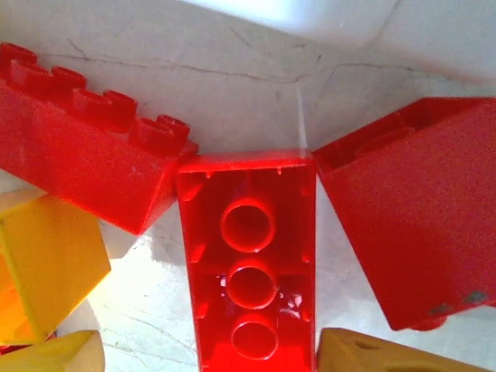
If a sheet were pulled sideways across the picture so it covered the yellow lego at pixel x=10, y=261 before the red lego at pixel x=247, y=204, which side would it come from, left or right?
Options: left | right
left
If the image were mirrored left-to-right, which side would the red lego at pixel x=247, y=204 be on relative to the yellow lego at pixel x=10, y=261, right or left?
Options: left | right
left
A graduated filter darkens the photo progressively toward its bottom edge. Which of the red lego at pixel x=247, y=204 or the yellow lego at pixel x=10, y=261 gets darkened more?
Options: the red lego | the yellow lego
the yellow lego
